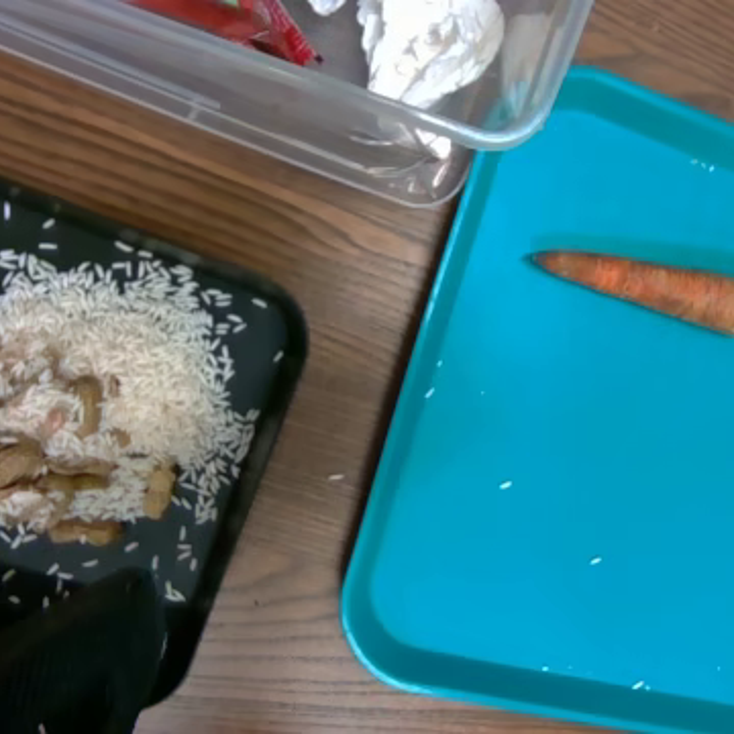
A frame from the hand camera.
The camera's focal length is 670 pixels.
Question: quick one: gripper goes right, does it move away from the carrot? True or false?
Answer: false

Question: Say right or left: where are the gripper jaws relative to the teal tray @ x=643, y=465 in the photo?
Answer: left

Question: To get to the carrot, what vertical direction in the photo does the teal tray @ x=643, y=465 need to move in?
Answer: up

